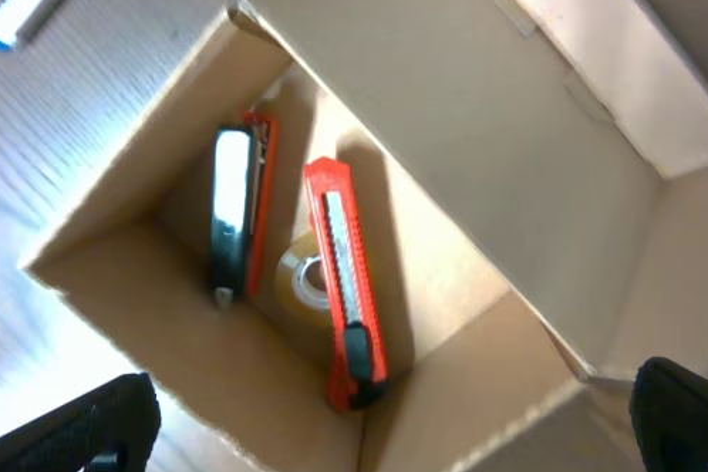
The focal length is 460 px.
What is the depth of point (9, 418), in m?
0.33
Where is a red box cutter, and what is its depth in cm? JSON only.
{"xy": [357, 384], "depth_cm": 27.5}
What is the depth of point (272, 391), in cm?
25.6
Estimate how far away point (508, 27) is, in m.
0.23
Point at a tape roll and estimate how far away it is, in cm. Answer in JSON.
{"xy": [297, 283], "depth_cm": 27.2}
